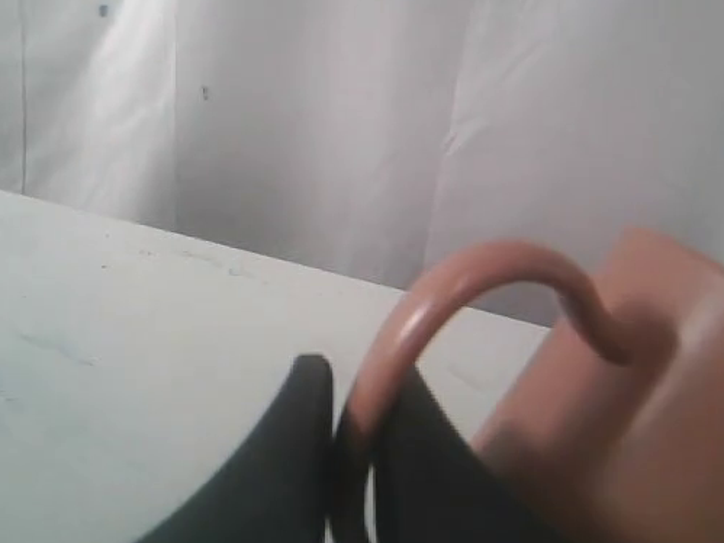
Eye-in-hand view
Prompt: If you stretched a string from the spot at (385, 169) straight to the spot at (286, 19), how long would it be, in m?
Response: 0.150

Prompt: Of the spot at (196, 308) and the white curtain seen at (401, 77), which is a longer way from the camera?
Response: white curtain seen at (401, 77)

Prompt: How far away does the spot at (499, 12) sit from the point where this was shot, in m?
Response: 0.541

